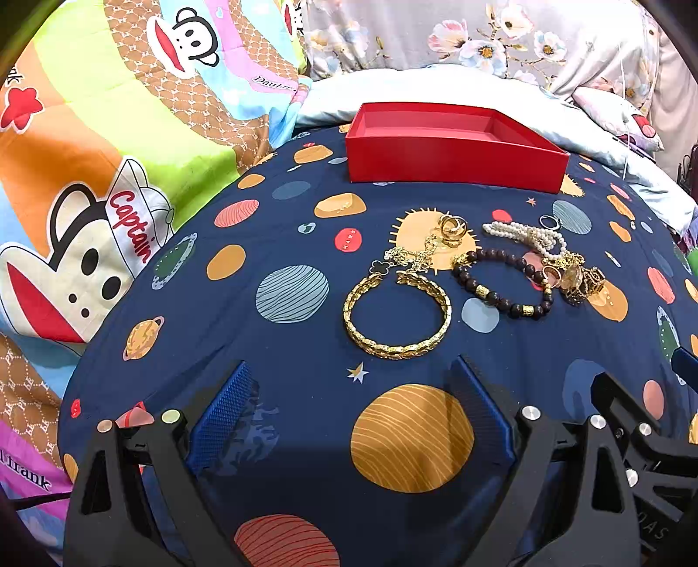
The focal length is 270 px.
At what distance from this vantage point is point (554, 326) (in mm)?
128

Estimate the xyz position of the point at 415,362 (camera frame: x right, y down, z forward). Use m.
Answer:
(0.033, 0.039, 0.128)

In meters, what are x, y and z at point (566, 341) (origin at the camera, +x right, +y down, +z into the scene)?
(0.129, 0.035, 0.119)

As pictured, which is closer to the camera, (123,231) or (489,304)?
(489,304)

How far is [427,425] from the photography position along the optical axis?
0.342 ft

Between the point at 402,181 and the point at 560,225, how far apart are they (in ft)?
0.542

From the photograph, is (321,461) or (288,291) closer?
(321,461)

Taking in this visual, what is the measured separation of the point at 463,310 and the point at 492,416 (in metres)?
0.082

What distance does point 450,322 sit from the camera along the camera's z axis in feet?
0.464

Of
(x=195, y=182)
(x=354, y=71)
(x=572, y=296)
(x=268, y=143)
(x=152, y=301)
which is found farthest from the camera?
(x=354, y=71)

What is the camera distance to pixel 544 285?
0.482 ft

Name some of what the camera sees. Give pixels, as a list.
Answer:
- gold bracelet (397, 314)

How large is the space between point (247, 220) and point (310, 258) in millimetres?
94

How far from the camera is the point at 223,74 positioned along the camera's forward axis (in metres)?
0.397

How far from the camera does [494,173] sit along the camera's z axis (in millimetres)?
230

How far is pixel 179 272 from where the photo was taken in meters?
0.196

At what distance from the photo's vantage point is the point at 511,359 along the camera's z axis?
0.394 ft

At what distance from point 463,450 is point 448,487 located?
1.8 centimetres
